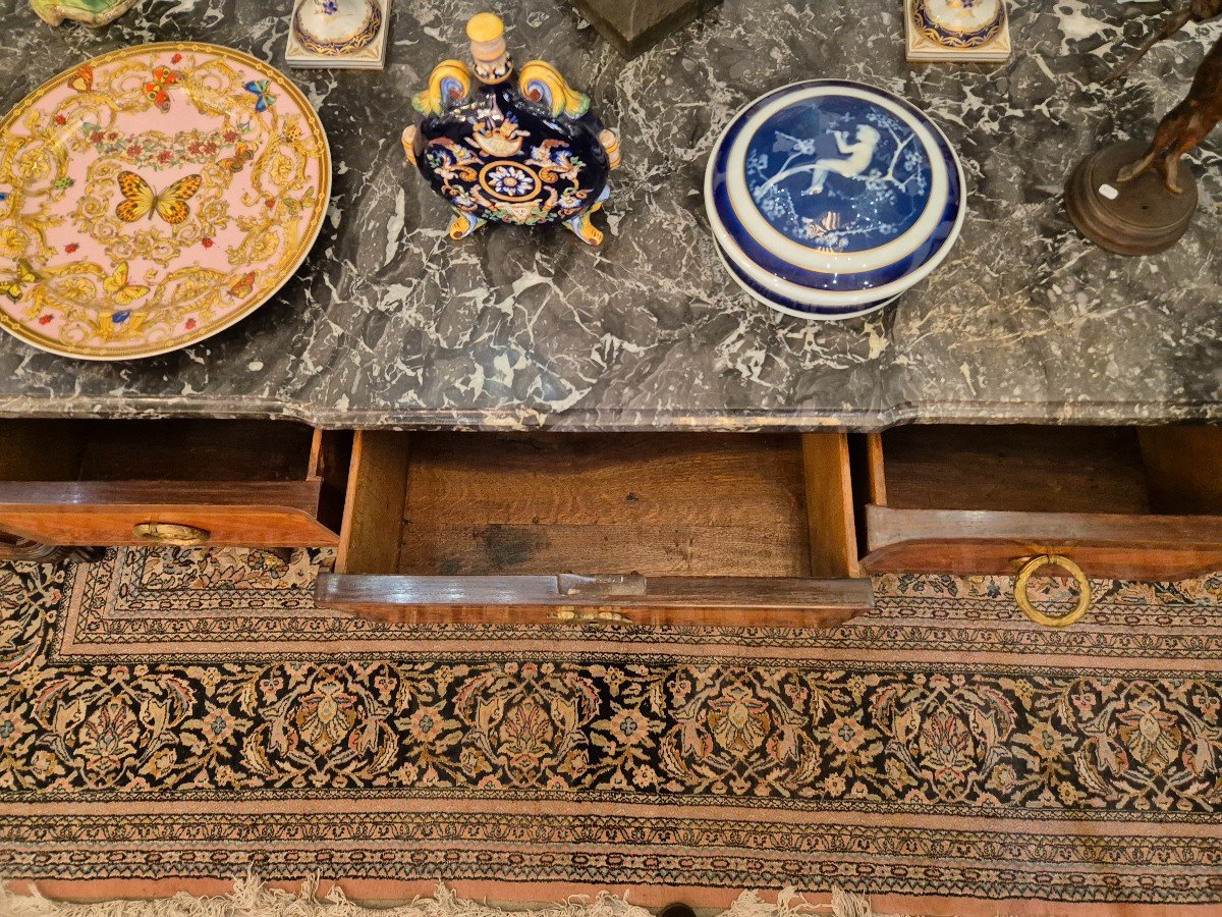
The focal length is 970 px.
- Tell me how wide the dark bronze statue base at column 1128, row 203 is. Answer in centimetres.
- 11.2 centimetres
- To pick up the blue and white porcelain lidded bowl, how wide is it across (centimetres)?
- 21.1 centimetres
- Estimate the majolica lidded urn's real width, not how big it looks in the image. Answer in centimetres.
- 18.1 centimetres
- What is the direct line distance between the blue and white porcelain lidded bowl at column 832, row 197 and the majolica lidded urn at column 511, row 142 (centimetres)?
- 26.1 centimetres
